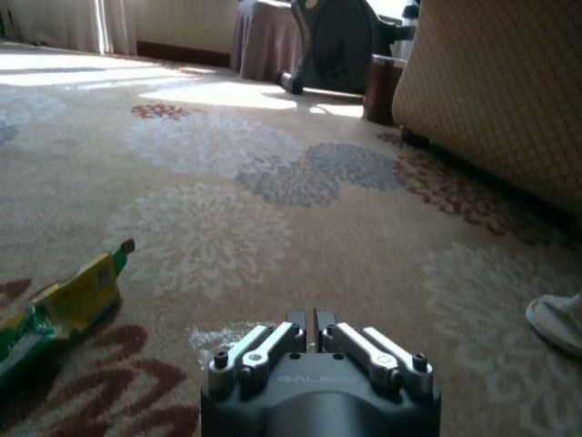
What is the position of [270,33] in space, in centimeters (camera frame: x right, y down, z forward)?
(-18.2, -106.7, 222.1)

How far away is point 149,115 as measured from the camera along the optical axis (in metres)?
1.087

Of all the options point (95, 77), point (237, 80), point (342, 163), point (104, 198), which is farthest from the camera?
point (237, 80)

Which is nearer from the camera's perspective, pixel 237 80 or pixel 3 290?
pixel 3 290

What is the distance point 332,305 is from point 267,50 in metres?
2.113

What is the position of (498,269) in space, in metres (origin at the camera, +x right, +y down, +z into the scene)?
(0.418, 0.071, 0.601)

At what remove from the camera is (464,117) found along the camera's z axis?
103.1 cm

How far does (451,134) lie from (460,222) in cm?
44.7

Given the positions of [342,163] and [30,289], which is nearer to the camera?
[30,289]

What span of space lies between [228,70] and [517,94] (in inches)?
83.52

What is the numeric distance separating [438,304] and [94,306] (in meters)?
0.501

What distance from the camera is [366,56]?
7.181ft

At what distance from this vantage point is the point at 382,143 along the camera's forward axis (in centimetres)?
126.4

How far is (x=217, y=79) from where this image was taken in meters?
1.965

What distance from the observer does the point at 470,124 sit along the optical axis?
1.008 m

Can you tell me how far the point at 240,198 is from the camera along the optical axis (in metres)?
0.674

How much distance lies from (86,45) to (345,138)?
2.088 meters

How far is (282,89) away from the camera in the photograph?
202.7 centimetres

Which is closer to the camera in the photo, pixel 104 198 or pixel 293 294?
pixel 293 294

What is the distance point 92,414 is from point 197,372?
0.327 ft

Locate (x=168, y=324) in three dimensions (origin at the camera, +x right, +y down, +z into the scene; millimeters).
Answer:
(-162, 98, 378)

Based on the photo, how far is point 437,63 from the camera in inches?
45.58

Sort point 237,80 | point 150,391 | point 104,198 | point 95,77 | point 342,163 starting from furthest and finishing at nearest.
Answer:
point 237,80
point 95,77
point 342,163
point 104,198
point 150,391
